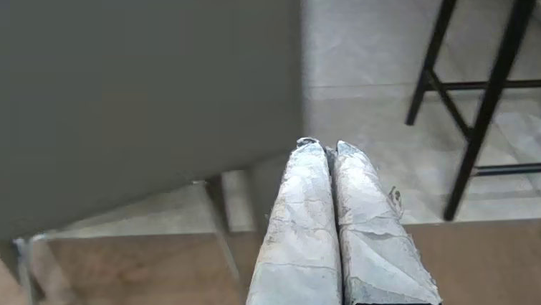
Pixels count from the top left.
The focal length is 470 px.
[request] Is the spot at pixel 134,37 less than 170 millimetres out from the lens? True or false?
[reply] false
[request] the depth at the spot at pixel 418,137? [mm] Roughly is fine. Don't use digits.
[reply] one thousand two hundred seventy-four millimetres
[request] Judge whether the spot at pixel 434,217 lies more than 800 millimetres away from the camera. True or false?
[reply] true
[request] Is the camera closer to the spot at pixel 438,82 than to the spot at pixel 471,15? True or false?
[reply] true
